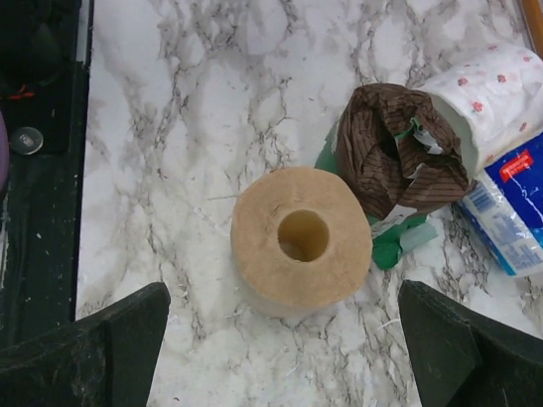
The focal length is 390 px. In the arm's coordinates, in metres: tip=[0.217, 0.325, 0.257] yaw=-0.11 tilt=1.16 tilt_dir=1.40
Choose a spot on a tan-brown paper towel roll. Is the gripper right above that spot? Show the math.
Tan-brown paper towel roll: pixel (301, 230)
Spot straight below the gripper: (255, 327)
Offset right in the picture ~ 0.031 m
Offset up in the picture ~ 0.072 m
Picture right, in the arm's axes = (cos(yaw), sin(yaw)) = (cos(-0.11), sin(-0.11)) = (0.994, -0.110)
Picture up, in the arm's axes = (-sin(yaw), cos(yaw)) = (0.110, 0.994)
Move = offset right * picture right + offset up * picture up = 0.031 * (0.994, -0.110) + 0.072 * (0.110, 0.994) = (0.039, 0.068) m
New position = tip + move = (0.217, 0.325) + (0.039, 0.068) = (0.256, 0.393) m
Distance to move = sqrt(0.039**2 + 0.068**2) = 0.078 m
Lined up (within 0.02 m)? 0.078 >= 0.02, so no
